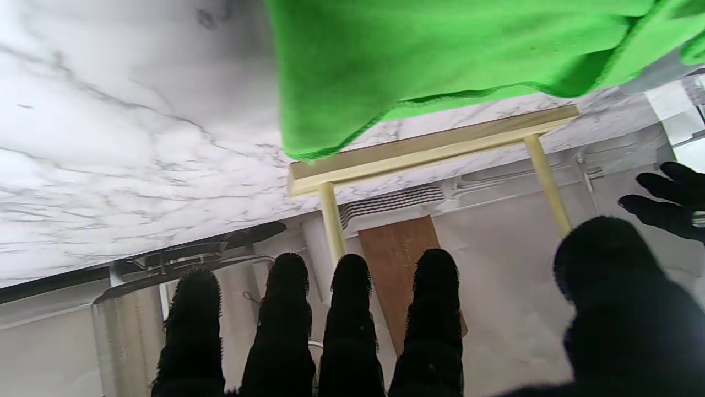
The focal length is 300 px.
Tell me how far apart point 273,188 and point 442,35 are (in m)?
0.217

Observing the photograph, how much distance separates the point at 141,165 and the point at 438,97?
189 mm

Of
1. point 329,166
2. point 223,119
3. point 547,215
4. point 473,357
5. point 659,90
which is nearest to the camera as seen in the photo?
point 223,119

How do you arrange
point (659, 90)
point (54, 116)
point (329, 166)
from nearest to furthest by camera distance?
point (54, 116) → point (329, 166) → point (659, 90)

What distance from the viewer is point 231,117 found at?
6.19 inches

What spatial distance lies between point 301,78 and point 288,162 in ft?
0.418

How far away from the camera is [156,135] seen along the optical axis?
153 mm

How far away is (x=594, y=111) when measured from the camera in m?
0.399

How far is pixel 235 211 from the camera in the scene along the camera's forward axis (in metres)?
0.353

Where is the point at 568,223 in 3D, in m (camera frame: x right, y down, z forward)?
(0.259, 0.023, 0.344)

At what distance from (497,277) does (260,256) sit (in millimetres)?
467

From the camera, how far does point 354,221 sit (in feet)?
1.830

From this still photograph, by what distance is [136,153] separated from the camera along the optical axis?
0.163 metres

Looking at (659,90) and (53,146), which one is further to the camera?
(659,90)

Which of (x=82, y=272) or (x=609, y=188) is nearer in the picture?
(x=82, y=272)

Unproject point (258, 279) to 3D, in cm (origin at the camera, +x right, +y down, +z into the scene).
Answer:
(-14.2, 12.6, 49.6)

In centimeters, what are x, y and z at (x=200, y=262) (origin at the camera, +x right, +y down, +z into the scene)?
(-23.4, 9.7, 49.0)

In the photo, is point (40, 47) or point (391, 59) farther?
point (391, 59)

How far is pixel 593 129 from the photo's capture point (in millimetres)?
541

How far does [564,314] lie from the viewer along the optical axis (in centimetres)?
62.9

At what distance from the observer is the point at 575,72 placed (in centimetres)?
20.0

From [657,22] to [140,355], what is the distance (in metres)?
0.632

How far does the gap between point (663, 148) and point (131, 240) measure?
1.285m
